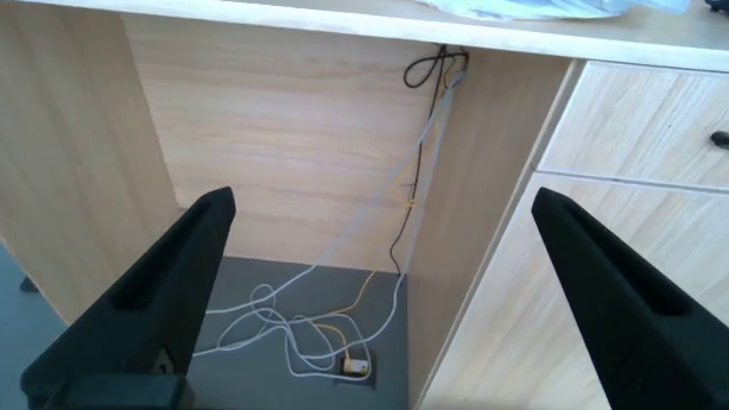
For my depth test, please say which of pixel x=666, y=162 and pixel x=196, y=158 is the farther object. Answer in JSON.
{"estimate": "pixel x=196, y=158"}
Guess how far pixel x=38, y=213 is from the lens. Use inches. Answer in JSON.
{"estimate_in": 26.8}
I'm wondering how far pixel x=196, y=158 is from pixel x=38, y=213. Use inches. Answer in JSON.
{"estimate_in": 17.0}
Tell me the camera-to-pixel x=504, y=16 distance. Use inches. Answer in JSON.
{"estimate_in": 14.0}
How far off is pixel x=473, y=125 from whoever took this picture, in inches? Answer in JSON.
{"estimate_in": 28.2}
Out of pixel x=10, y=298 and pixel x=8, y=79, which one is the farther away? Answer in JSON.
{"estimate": "pixel x=10, y=298"}
